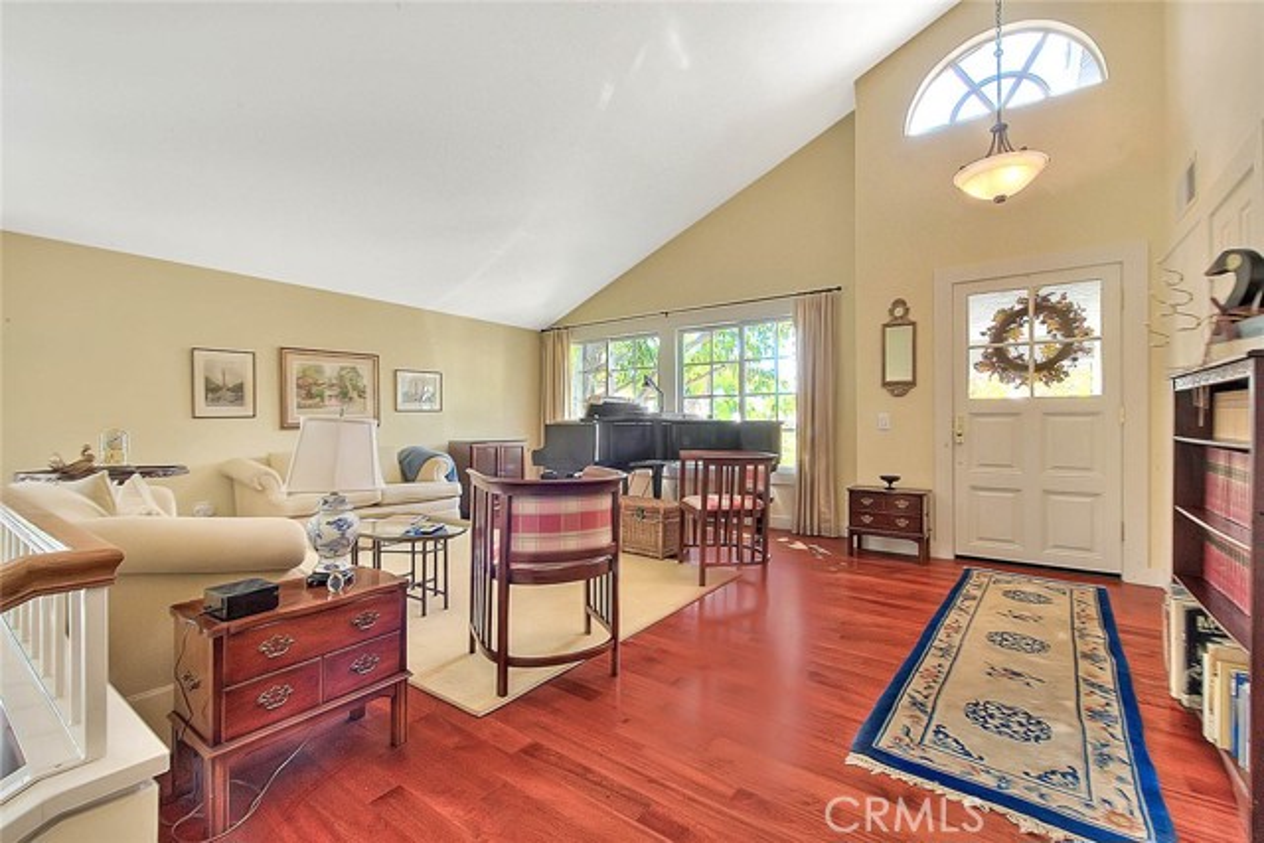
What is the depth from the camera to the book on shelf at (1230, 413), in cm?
191.6
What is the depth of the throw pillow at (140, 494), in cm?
279.5
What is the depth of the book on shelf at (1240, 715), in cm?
164.0
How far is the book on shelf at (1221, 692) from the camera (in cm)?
173.0
